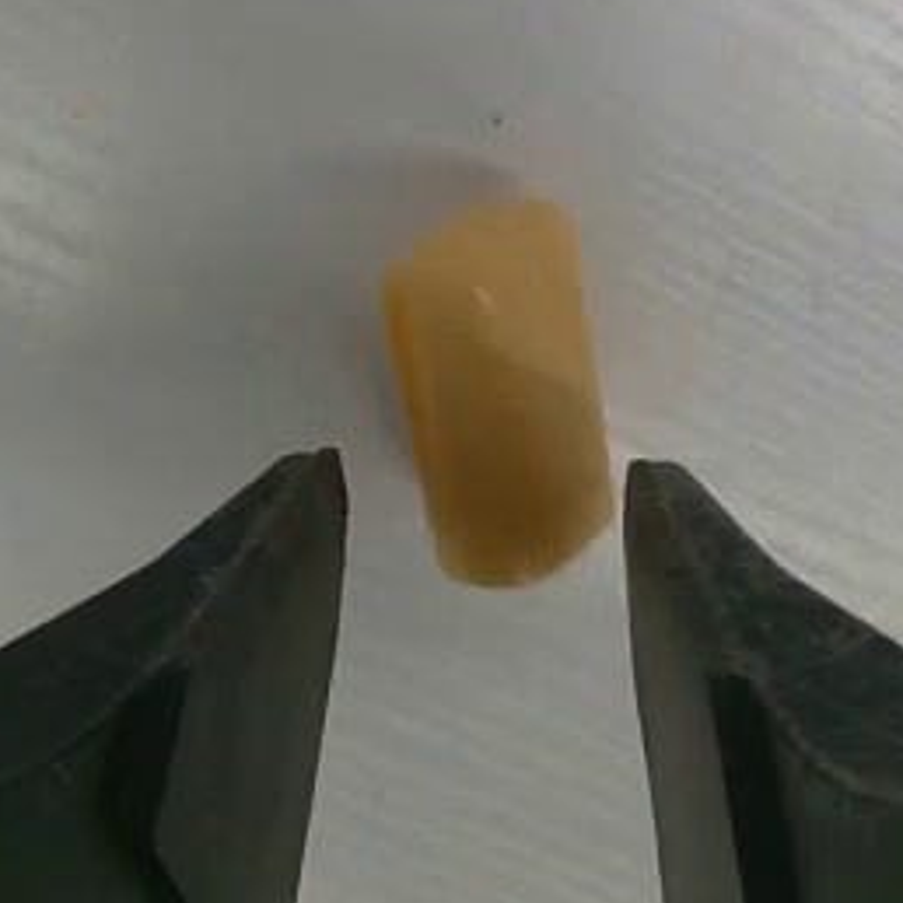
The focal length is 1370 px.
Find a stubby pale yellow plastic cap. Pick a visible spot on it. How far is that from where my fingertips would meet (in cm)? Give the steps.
Where the fingertips would meet: at (480, 484), depth ~ 14.9 cm
Stubby pale yellow plastic cap: at (481, 306), depth ~ 15.0 cm
Ahead = object depth - fingertip depth = 15.0 - 14.9 = 0.1 cm
Right of the fingertips ~ 0.0 cm
Down from the fingertips ~ -1.9 cm
Distance = sqrt(ahead**2 + right**2 + down**2) = sqrt(0.1**2 + 0.0**2 + (-1.9)**2) = 1.9 cm
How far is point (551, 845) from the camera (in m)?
0.195
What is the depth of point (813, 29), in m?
0.161
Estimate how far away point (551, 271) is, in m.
0.159
